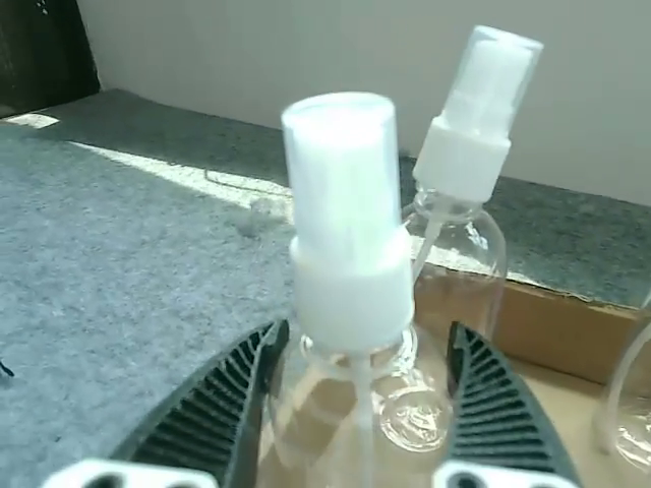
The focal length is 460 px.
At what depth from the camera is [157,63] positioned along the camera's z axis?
544 millimetres

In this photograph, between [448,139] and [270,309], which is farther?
[270,309]

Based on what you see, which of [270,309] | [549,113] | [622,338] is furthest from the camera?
[549,113]

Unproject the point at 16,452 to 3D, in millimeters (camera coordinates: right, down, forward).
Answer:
(-128, 83, 181)

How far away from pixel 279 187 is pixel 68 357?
0.198 m

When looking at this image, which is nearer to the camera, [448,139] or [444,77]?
[448,139]

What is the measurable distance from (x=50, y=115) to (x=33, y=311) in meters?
0.380

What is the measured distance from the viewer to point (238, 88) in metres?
0.495

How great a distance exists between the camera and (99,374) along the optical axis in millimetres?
215

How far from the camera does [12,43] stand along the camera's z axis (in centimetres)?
53.4

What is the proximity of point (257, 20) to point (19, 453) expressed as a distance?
0.399 meters

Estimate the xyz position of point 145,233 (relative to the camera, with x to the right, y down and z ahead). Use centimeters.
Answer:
(-13.2, -0.8, 31.8)

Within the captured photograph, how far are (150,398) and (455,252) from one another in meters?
0.150

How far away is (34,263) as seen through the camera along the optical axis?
29.1cm

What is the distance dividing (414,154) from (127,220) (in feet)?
0.806

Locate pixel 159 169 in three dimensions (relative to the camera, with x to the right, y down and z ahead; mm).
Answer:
(-157, -67, 406)

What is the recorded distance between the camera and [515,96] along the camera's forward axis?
0.116m

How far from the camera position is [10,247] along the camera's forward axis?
0.306 metres

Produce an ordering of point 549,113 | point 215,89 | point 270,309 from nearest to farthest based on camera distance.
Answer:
point 270,309
point 549,113
point 215,89

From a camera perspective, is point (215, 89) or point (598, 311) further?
point (215, 89)

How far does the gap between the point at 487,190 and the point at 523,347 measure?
0.113m

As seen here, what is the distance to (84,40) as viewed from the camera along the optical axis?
0.583 meters

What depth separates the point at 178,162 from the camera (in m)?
0.418
